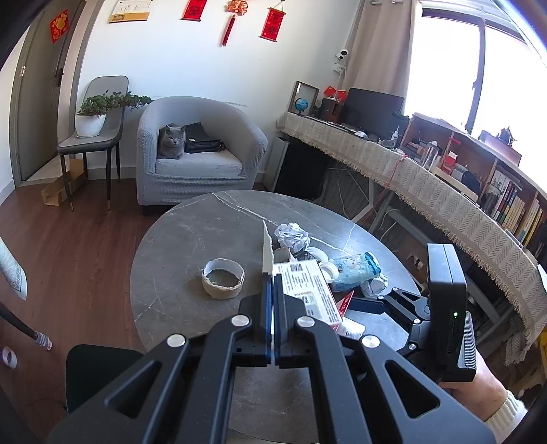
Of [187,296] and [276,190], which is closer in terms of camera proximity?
[187,296]

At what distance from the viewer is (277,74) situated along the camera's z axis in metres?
1.38

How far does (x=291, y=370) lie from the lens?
0.561 feet

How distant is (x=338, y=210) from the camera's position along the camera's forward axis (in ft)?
5.64

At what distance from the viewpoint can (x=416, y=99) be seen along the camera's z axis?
100.2 cm

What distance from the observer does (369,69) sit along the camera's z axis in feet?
4.12

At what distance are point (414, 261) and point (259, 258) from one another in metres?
1.18

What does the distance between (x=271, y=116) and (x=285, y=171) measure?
1.647 feet

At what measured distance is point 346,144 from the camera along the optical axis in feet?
3.60

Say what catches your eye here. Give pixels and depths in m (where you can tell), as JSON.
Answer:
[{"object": "cardboard tape roll", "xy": [223, 278], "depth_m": 0.249}, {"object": "armchair", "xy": [198, 150], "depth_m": 1.115}, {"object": "potted plant", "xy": [92, 116]}, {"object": "grey cat", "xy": [171, 141], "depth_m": 0.861}]

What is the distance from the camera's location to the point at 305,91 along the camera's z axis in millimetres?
1544

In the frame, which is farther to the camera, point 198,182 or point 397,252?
point 397,252

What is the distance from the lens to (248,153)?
1111 millimetres

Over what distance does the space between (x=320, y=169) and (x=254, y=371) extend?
1.78 m

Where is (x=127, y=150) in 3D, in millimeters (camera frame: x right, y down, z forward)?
(-1089, -571, 1232)

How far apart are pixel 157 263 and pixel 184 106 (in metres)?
1.37

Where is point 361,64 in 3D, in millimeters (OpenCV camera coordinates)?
(792, -1430, 1309)

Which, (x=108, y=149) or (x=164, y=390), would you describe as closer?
(x=164, y=390)
